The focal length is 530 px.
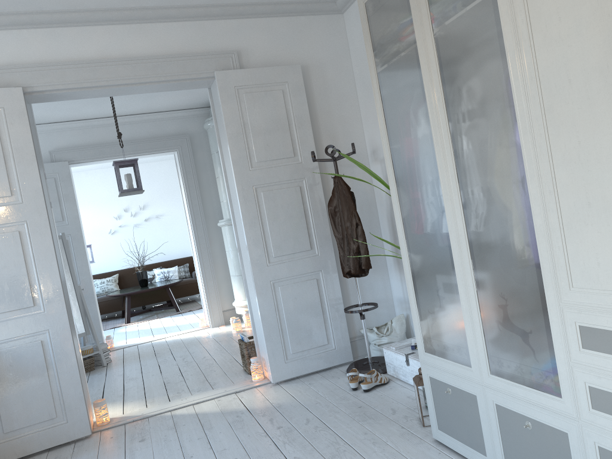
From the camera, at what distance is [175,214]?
35.0 ft

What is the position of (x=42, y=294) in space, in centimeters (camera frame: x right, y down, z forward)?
(-171, 36, 344)

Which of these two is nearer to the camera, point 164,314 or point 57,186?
point 57,186

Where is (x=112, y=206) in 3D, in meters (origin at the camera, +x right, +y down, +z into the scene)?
(-3.75, -0.63, 10.26)

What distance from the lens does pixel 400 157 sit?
5144 millimetres

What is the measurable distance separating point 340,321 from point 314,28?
2.31m

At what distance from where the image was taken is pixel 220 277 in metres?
6.94

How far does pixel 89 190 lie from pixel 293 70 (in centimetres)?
734

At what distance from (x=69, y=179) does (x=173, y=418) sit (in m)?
3.80

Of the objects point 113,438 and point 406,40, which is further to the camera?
point 406,40

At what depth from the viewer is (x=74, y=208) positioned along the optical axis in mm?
6294

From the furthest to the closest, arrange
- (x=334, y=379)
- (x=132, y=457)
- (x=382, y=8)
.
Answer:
(x=382, y=8), (x=334, y=379), (x=132, y=457)

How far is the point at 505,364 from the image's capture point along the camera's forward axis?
155 inches

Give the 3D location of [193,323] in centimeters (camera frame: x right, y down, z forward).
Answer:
(-159, 119, 746)

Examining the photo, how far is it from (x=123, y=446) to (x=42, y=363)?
29.8 inches

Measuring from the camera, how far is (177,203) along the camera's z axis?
1067cm

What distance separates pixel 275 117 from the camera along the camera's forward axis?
13.1 feet

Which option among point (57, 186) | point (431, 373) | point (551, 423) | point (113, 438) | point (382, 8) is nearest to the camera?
point (551, 423)

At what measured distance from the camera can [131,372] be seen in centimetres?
519

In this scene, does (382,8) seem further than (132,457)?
Yes

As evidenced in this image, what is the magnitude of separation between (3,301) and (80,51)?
1742mm

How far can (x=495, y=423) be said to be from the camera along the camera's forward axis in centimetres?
210

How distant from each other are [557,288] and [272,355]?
8.51 feet
